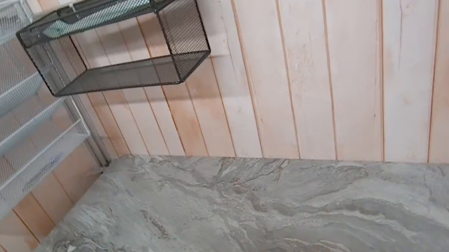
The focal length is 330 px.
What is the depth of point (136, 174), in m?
0.832
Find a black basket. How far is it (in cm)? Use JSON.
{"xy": [47, 32], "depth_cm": 59.4}
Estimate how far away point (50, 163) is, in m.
0.724
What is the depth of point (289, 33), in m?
0.541
